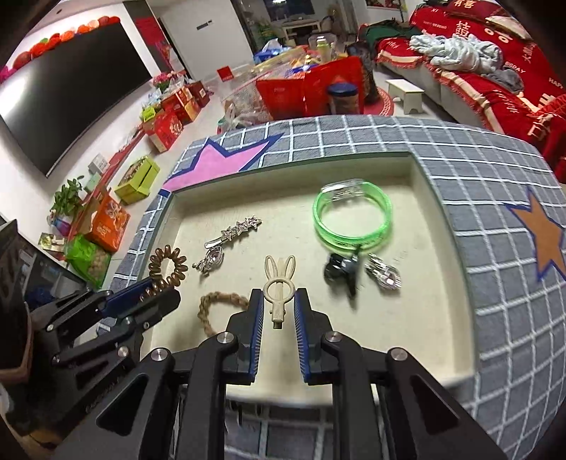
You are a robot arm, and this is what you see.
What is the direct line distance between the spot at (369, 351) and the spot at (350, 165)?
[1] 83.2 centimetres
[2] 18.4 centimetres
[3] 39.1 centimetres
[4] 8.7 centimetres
[2]
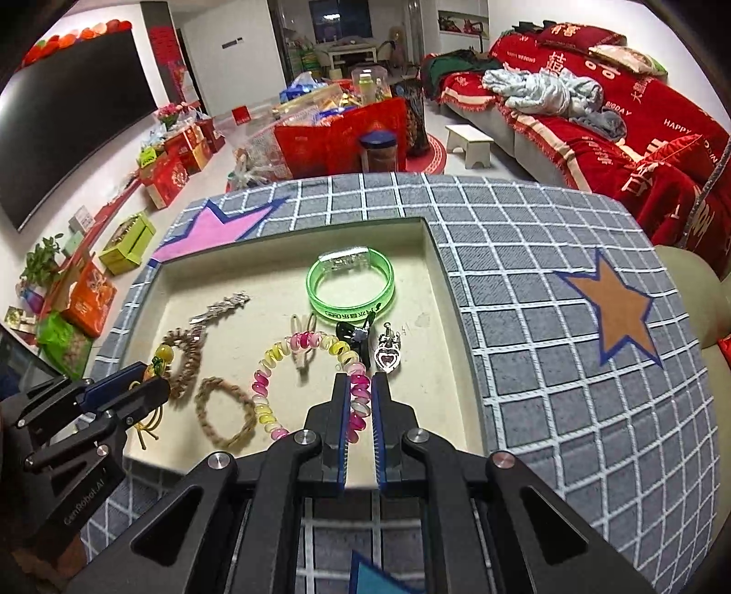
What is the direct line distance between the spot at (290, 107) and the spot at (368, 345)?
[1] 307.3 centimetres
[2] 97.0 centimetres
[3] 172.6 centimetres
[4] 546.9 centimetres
[2]
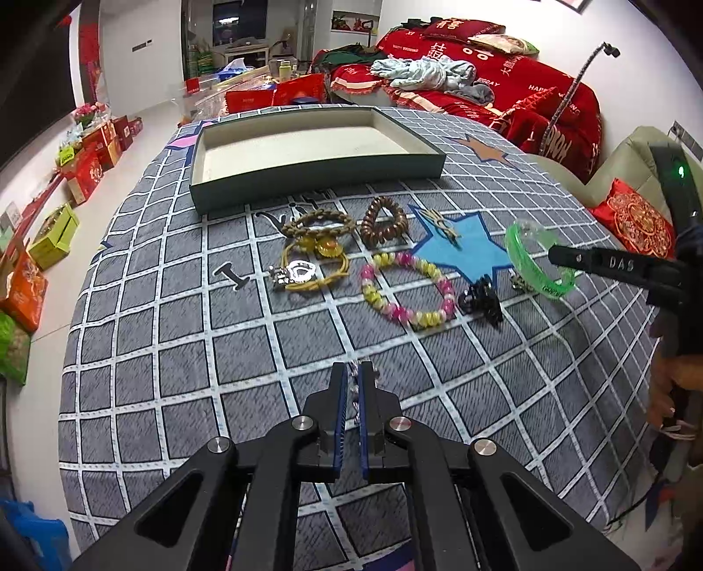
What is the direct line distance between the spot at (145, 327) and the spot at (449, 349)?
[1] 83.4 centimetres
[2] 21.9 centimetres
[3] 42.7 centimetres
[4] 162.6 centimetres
[2]
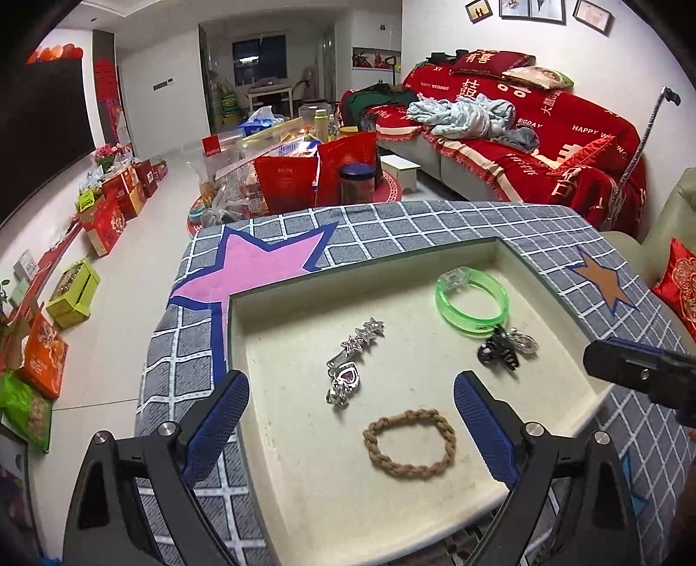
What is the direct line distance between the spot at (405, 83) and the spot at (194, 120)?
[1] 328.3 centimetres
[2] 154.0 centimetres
[1]
